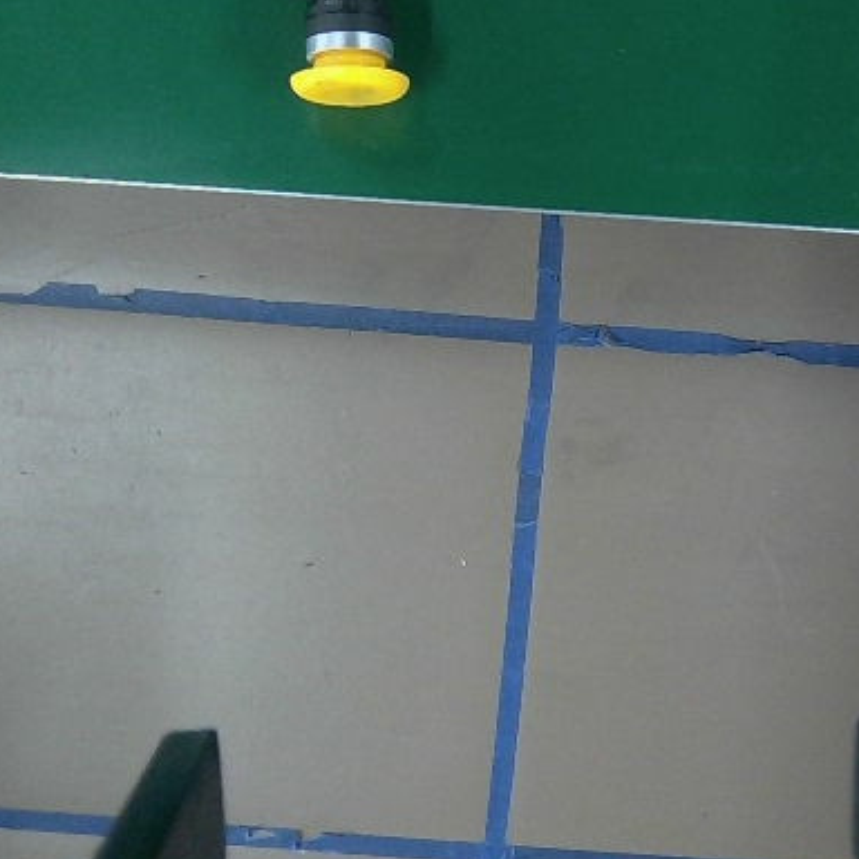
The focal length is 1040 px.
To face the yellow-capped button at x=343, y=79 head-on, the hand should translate 5 cm to the left and 13 cm up.
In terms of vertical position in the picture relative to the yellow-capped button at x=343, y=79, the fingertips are further down.
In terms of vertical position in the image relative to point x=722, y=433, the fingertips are further down.
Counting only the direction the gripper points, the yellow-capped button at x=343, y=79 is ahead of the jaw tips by 19 cm.
